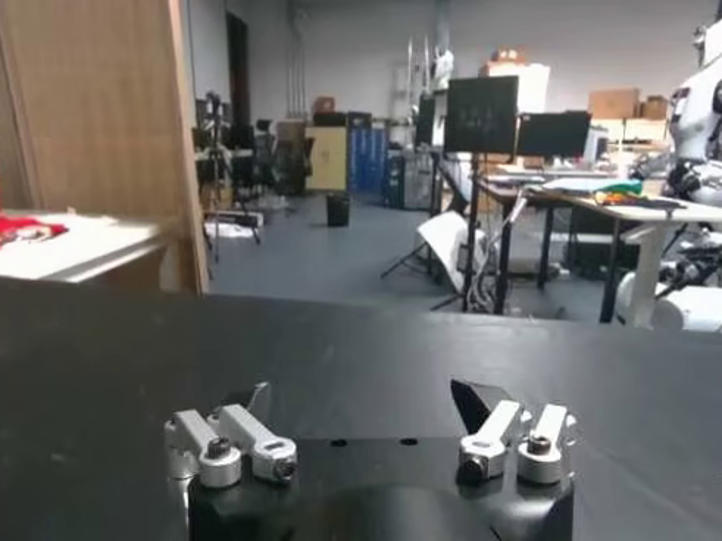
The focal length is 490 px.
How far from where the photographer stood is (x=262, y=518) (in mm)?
129

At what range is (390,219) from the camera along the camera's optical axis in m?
5.851

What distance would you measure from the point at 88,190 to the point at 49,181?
12.2 centimetres

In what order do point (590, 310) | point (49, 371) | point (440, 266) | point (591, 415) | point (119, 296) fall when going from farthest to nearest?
point (440, 266) → point (590, 310) → point (119, 296) → point (49, 371) → point (591, 415)

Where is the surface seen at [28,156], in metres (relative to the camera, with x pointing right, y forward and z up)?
(-1.021, 1.436, 0.350)

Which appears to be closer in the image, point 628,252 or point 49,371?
point 49,371

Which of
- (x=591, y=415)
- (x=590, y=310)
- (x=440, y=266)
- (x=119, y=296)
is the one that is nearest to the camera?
(x=591, y=415)

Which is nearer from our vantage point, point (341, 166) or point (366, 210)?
point (366, 210)

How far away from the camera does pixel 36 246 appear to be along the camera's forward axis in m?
0.939

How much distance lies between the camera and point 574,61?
7.100 m

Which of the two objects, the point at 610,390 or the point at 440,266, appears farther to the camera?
the point at 440,266

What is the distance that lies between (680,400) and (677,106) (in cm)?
254.8

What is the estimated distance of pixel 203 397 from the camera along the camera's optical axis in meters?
0.411

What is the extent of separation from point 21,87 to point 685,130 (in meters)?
2.757

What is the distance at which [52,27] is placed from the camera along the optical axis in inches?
52.99

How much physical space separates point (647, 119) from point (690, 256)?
5950mm

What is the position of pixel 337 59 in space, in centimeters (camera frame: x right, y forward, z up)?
(-37.0, 747.2, 324.3)

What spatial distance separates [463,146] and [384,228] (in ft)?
10.375

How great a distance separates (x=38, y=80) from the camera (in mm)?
1383

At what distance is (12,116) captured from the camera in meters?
1.399

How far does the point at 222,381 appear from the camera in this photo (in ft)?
1.435

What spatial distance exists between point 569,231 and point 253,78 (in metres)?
5.655

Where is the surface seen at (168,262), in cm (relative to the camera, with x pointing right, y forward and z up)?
(-52.1, 128.4, 2.2)
